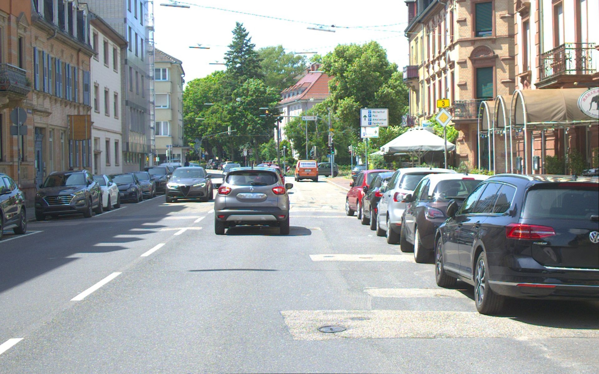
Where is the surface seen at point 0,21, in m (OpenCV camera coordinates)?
(-10.89, -5.88, 39.22)

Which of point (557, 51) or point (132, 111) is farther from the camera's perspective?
point (132, 111)

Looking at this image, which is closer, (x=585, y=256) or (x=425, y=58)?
(x=585, y=256)

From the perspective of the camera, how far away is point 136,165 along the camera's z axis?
73882 millimetres

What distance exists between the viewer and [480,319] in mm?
10939

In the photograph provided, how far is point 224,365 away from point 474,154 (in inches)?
1917

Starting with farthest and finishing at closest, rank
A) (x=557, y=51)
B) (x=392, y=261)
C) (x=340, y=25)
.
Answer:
(x=340, y=25) → (x=557, y=51) → (x=392, y=261)

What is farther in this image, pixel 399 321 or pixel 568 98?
pixel 568 98

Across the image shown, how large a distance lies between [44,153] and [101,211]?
10.2 meters

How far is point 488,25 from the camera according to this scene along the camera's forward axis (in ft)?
182

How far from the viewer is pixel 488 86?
55470 millimetres

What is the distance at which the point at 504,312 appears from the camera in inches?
426

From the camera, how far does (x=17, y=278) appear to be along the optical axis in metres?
15.2

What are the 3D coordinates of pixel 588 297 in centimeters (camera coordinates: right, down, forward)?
(276, 108, 1014)

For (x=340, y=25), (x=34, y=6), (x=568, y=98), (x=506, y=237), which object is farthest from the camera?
(x=340, y=25)

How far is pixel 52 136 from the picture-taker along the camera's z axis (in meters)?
48.1

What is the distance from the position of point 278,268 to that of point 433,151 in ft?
137

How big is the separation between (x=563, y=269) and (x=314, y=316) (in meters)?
2.57

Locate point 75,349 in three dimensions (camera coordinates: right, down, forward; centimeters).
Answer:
(-187, 139, 903)

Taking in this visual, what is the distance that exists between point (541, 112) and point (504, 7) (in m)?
26.7

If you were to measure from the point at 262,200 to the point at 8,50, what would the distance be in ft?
65.2

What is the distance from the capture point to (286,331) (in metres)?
10.0

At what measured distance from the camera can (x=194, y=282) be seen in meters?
14.5
